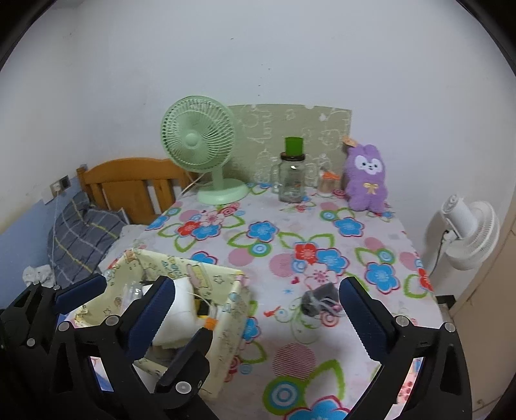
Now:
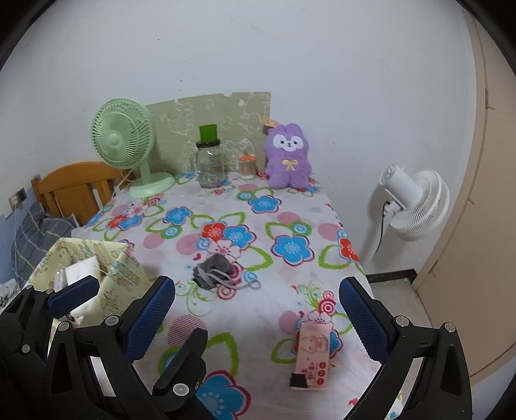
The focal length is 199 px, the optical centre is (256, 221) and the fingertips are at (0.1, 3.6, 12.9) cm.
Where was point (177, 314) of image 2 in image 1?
[283, 342]
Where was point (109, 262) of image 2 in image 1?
[206, 285]
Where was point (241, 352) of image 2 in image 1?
[346, 377]
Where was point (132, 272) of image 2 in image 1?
[243, 301]
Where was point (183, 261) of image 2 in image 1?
[280, 284]
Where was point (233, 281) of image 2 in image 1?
[335, 308]
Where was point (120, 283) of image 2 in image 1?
[235, 317]
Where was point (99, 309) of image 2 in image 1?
[218, 351]
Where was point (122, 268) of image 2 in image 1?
[238, 300]
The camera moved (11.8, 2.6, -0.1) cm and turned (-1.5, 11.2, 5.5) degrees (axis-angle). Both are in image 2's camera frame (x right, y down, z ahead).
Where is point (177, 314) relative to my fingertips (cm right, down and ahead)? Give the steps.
In image 1: (283, 342)
Lens distortion: too large to triangulate
Estimated depth ≈ 24.9 cm
Right of the camera ≈ -11.3 cm
Down from the camera ≈ 13.4 cm
From the fingertips = (right, down, depth) − fingertips = (-11.3, 13.4, 24.9) − (0.1, 3.6, 12.9) = (-11.4, 9.8, 12.0) cm
Between the fingers? no
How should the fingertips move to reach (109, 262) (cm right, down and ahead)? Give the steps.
In image 1: (206, 285)
Lens distortion: too large to triangulate
Estimated depth ≈ 24.3 cm
Right of the camera ≈ -22.8 cm
Down from the camera ≈ 6.3 cm
From the fingertips = (right, down, depth) − fingertips = (-22.8, 6.3, 24.3) − (0.1, 3.6, 12.9) = (-22.9, 2.7, 11.4) cm
Between the fingers? no
